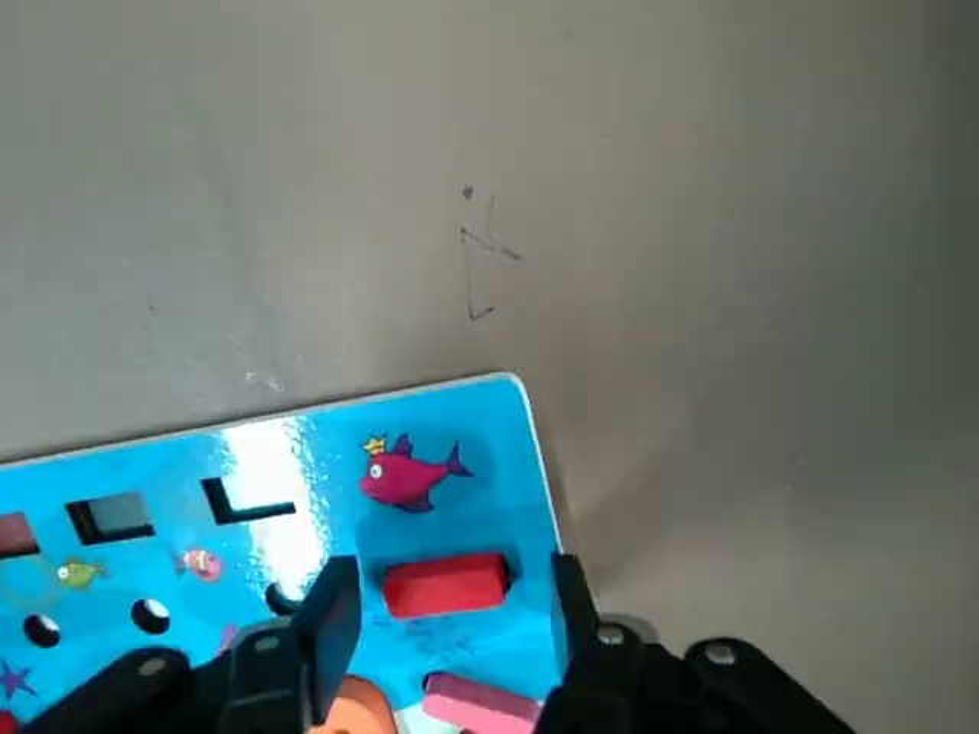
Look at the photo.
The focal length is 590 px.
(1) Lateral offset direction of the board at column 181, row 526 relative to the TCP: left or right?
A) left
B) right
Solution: A
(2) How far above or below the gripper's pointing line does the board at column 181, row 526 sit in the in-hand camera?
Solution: 0.3 inches up
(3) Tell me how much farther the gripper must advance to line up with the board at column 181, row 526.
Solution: 0.5 inches
